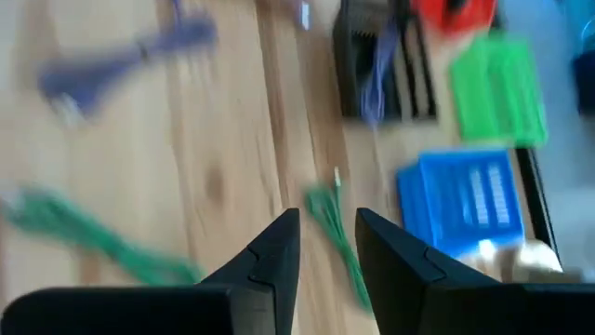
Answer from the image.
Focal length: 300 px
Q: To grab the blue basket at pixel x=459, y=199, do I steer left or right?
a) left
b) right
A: b
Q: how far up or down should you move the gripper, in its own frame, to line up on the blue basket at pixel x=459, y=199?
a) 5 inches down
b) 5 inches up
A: a
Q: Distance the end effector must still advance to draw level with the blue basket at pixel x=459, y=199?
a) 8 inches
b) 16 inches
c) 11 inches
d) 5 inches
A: c
